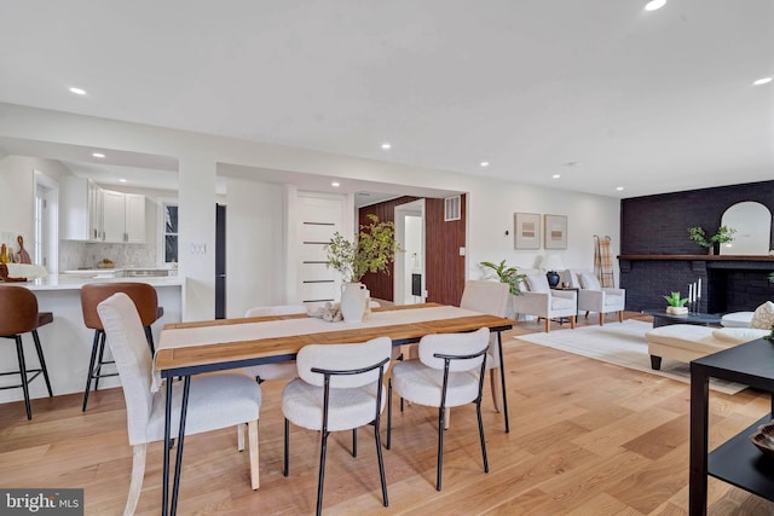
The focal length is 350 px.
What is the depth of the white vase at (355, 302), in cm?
223.6
